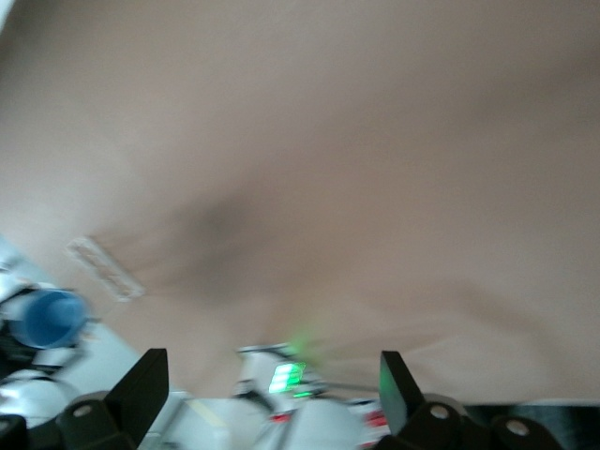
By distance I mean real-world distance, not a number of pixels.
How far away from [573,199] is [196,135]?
614 mm

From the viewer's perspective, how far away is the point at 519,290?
24.56 inches

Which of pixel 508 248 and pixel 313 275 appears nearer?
pixel 508 248

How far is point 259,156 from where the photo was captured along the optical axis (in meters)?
0.650

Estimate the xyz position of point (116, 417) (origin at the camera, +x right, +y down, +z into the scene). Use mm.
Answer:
(-58, 60, 112)

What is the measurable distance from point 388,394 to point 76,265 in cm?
129.8

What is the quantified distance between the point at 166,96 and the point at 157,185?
222mm

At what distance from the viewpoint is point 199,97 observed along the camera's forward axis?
619 mm

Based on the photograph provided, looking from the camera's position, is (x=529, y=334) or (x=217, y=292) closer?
(x=529, y=334)

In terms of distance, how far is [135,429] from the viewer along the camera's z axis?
0.120 m

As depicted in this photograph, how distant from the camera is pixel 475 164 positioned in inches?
20.47

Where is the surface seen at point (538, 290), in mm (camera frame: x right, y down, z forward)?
(401, 108, 611)

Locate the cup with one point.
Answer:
(45, 316)

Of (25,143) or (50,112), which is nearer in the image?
(50,112)

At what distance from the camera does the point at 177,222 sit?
2.792 ft

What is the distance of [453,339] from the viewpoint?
2.481 ft

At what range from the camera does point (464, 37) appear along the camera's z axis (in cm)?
43.4

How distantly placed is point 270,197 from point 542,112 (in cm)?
44.9
